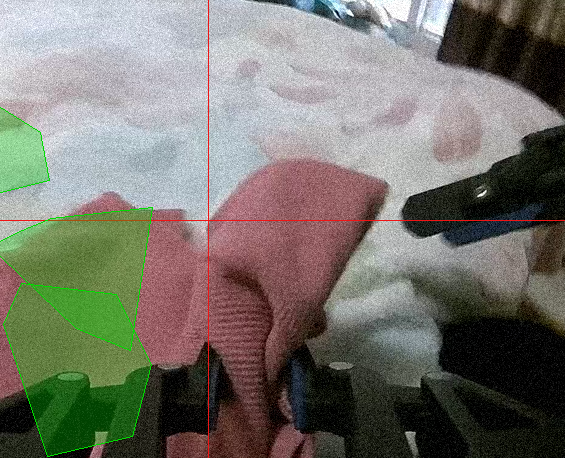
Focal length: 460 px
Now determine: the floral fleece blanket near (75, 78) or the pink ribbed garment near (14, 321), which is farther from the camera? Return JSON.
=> {"answer": "floral fleece blanket"}
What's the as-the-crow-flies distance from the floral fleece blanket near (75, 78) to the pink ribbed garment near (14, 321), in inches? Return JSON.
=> {"answer_in": 15.0}
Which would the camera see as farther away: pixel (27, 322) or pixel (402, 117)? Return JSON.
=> {"answer": "pixel (402, 117)"}
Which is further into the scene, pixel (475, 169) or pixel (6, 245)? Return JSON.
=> {"answer": "pixel (475, 169)"}
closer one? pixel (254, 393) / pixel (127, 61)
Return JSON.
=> {"answer": "pixel (254, 393)"}
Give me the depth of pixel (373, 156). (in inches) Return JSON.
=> {"answer_in": 16.0}
